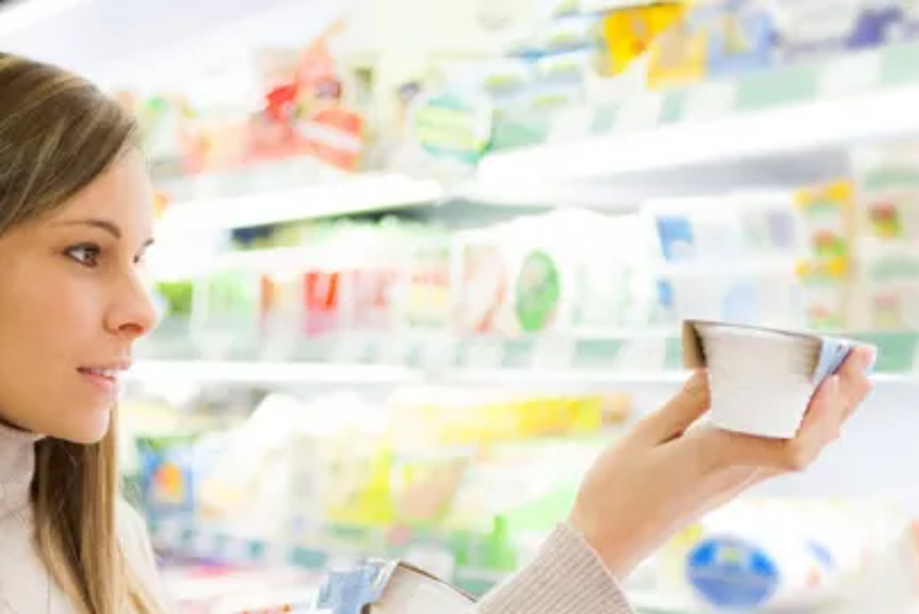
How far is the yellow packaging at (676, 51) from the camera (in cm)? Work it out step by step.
Edge pixels: (685, 14), (685, 84)
Physical size ≈ 8.0 cm
Apparent size = 84 − 14 = 70 px
Focal length ≈ 1690 px
Distance from the camera = focal length × physical size / apparent size = 1690 × 8.0 / 70 = 193.1 cm
